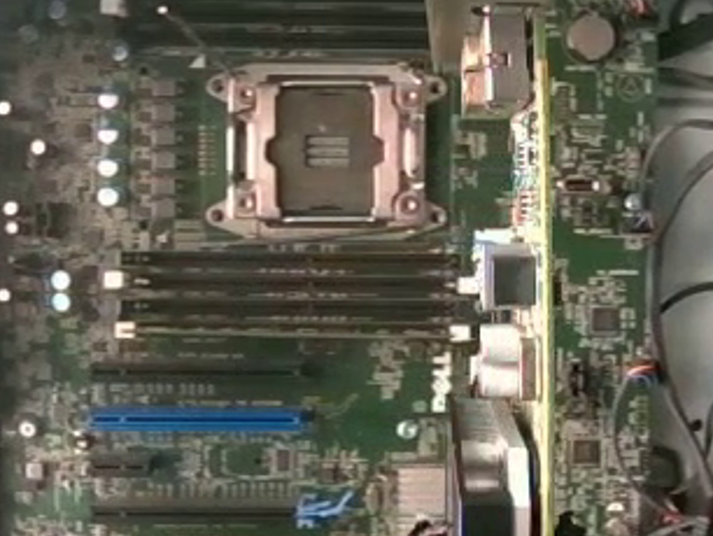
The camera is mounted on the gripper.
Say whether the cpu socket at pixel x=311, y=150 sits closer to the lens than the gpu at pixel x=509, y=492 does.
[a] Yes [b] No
b

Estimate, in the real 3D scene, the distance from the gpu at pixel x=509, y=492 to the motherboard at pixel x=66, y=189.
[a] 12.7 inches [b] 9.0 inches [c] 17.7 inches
a

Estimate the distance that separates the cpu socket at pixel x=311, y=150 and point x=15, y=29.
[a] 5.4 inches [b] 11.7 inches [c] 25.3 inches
a

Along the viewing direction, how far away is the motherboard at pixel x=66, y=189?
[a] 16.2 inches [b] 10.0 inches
a

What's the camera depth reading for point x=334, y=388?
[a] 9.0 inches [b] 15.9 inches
b

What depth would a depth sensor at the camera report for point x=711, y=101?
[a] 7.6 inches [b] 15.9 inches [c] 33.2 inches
b

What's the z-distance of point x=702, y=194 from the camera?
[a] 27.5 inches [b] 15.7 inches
b

